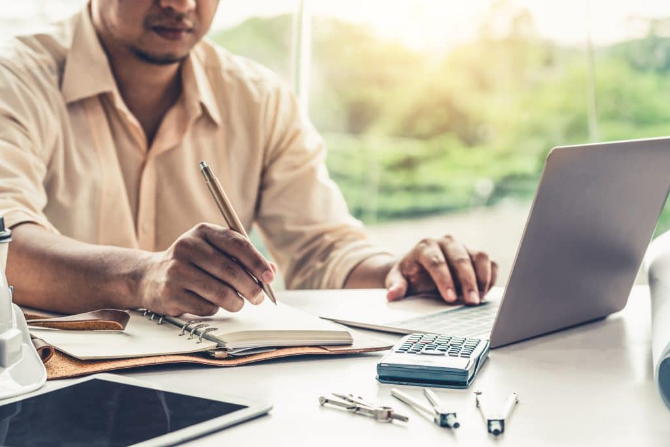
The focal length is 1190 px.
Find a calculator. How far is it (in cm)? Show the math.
Pixel: (434, 360)
Opposite edges: (378, 366), (487, 355)
Apparent size = sqrt((487 - 378)^2 + (366 - 355)^2) = 110 px
Real size: about 8.3 cm
Distance from the camera = focal length * real size / apparent size = 1190 * 8.3 / 110 = 89.8 cm
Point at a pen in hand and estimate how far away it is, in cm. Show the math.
Pixel: (229, 214)
Opposite edges: (201, 162), (275, 303)
Apparent size = sqrt((275 - 201)^2 + (303 - 162)^2) = 159 px
Real size: about 13.5 cm
Distance from the camera = focal length * real size / apparent size = 1190 * 13.5 / 159 = 101.0 cm
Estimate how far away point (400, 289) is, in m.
1.206
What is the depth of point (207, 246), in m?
1.010
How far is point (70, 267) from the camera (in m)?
1.135
